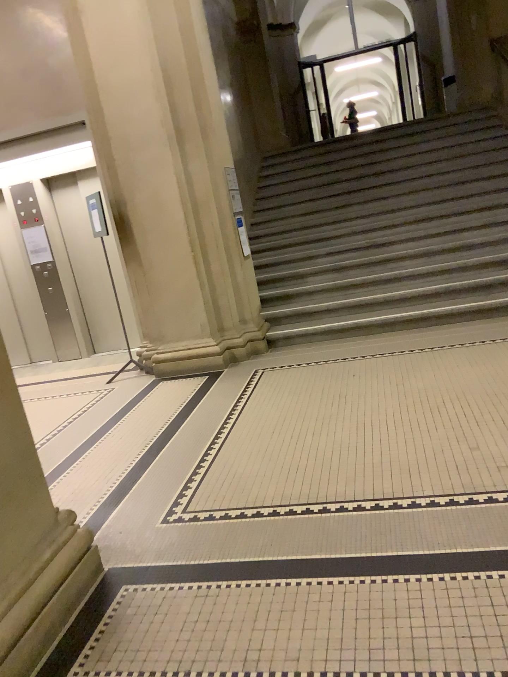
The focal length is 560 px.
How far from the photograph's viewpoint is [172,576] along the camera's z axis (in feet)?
7.59

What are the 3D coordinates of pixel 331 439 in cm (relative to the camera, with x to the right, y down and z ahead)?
(46, 64, 332)

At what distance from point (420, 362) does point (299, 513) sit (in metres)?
2.20

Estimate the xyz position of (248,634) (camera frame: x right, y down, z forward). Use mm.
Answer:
(-14, 1031, 1912)

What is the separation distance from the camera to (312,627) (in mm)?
1894

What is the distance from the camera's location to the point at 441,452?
289cm

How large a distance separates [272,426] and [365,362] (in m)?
1.30

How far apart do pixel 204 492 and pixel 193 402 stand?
1.58m

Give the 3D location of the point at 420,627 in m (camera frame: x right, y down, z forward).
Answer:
(0.54, 0.95, 1.80)

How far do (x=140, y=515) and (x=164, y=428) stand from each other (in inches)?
48.2

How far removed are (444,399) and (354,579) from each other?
1767 millimetres

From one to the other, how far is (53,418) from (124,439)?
3.60ft

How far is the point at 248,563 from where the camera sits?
91.0 inches

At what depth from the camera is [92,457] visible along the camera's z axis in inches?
147

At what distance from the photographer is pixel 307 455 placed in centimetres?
318

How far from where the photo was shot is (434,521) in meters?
2.32

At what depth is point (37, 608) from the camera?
6.64ft

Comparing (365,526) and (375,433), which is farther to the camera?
(375,433)

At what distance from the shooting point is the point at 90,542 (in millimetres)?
2441
